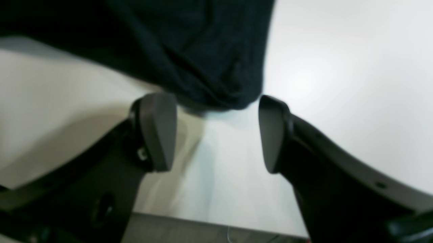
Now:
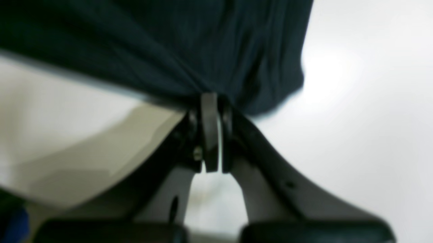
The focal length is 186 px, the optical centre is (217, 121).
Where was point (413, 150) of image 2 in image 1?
[373, 140]
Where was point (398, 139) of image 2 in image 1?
[359, 131]
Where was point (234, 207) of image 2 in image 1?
[231, 196]
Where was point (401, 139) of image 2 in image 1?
[362, 131]
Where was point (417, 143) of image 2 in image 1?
[375, 134]
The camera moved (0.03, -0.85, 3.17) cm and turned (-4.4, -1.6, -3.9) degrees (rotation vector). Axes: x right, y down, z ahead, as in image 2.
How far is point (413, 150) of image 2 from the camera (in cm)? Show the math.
Match in image 1: (373, 140)
Lens distortion: too large to triangulate
Depth by eye ≈ 14.6 cm
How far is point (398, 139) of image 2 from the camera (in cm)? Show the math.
Match in image 1: (359, 131)
Lens distortion: small
With the camera's turn undone = (359, 131) rotated by (4.4, 1.6, 3.9) degrees = (366, 127)
Shift in x = 366 − 398 = -32 px
Pixels from centre = 366 − 217 = 149 px
Depth = (focal length × move right − pixels from centre × move ahead) / shift = (186 × 0.03 − 149 × 3.17) / (-32) = (5.58 − 472.33) / (-32) = -466.75 / (-32) = 14.6 cm
